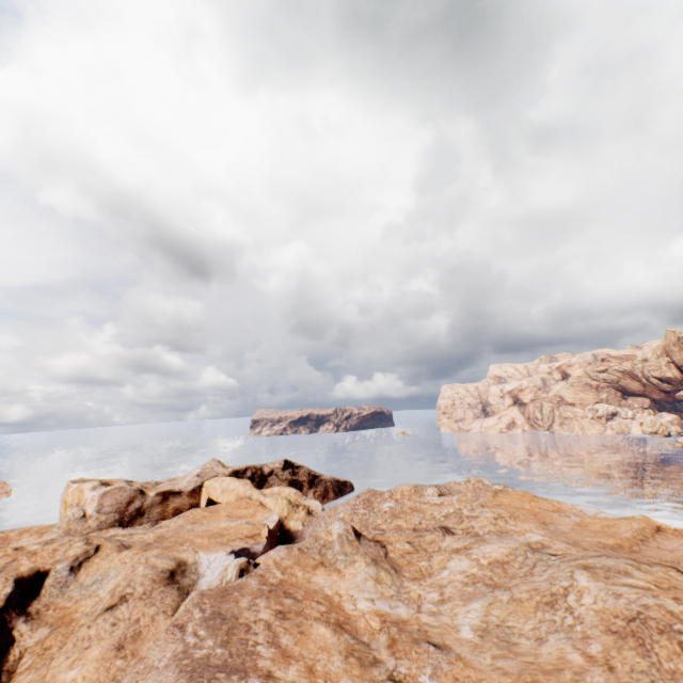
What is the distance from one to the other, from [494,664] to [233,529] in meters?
29.6

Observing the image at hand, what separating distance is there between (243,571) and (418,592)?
1105 cm

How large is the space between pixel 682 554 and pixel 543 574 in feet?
35.8

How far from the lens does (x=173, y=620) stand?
55.5 feet

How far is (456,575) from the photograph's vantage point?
21938 mm

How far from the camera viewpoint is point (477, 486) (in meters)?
54.7

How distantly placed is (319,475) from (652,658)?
221ft

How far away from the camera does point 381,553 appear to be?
2536 cm

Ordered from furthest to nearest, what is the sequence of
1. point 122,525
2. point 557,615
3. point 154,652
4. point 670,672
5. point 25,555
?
point 122,525 → point 25,555 → point 557,615 → point 154,652 → point 670,672

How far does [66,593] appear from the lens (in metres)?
24.2

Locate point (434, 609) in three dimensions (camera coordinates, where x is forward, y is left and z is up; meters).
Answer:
(19.03, -5.20, -14.96)

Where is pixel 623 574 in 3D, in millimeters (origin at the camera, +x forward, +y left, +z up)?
(17547, -14504, -11981)

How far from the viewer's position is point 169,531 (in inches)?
1452

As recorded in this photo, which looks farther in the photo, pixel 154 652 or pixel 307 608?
pixel 307 608

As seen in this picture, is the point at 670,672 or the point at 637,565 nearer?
the point at 670,672

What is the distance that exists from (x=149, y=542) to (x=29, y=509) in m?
68.5

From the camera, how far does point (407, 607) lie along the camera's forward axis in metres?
19.7

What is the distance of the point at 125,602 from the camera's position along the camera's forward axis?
1983 cm

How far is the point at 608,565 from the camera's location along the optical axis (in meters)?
18.5

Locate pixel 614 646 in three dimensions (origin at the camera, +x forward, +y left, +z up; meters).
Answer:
(14.19, -11.33, -12.66)

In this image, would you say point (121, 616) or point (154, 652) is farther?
point (121, 616)

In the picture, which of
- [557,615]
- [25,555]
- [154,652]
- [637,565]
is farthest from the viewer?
[25,555]

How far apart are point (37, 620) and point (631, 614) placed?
32.6 metres
